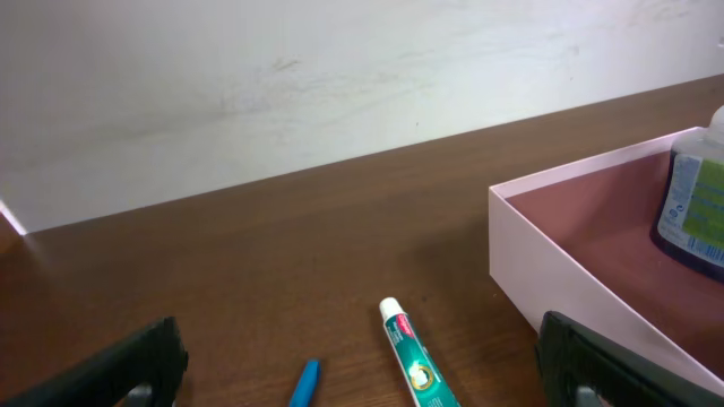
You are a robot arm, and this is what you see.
- If you counted objects on each side of the photo's vertical midline, which side's count, left or right, would include the blue mouthwash bottle seen at (687, 231)?
Options: right | left
- right
- Picture this frame reflected across its horizontal center line. On which side of the blue mouthwash bottle seen at (687, 231), right or left, does the toothpaste land?
Options: left | right
- left
